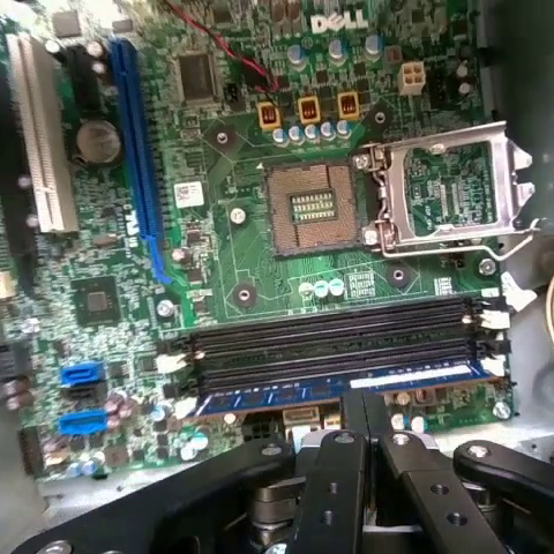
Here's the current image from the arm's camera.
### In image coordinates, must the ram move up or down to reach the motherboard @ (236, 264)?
up

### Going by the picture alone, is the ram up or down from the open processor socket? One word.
down

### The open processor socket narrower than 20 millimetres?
no

